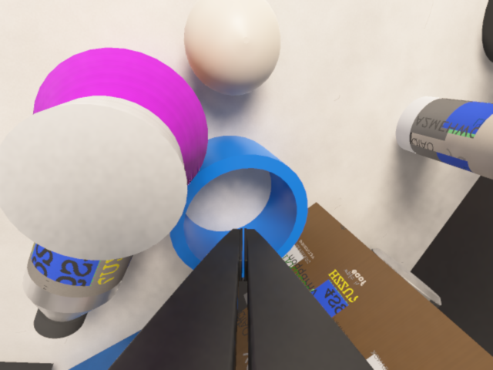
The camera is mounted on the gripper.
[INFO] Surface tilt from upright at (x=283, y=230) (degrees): 0 degrees
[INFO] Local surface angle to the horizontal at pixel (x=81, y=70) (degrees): 66 degrees
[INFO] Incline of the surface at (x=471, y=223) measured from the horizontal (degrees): 90 degrees
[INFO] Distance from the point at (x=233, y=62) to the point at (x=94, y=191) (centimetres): 10 centimeters
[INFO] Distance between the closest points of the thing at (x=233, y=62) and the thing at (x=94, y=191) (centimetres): 1 centimeter
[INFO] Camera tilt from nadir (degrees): 29 degrees
